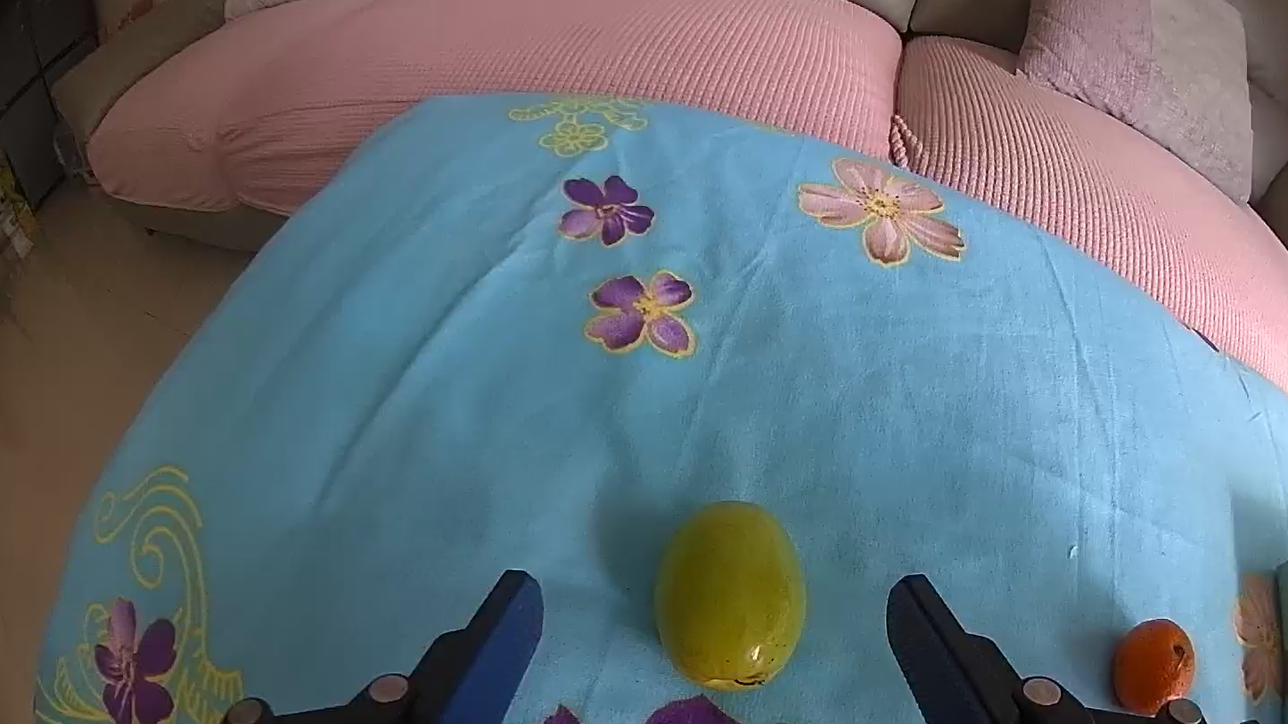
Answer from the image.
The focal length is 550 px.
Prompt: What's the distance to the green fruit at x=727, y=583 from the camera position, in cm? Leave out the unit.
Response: 12.5

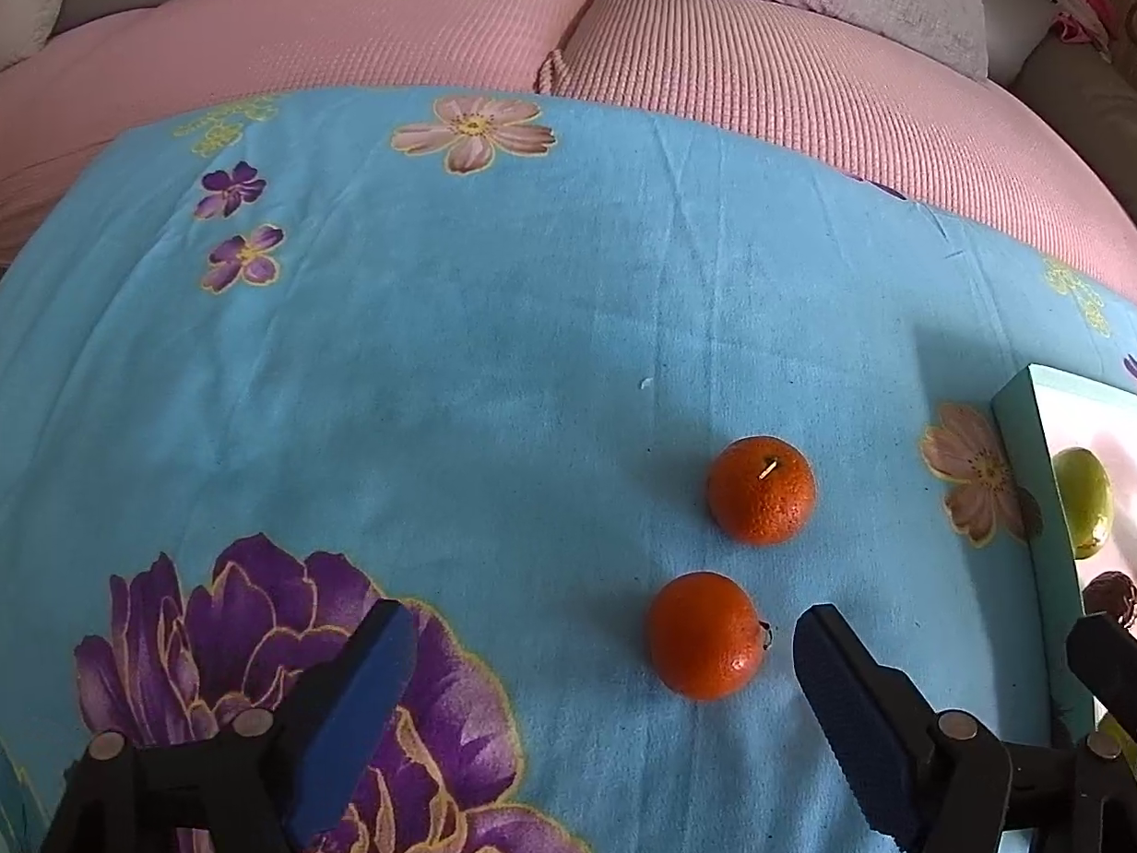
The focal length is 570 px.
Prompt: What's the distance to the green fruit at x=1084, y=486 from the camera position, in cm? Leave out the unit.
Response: 17.4

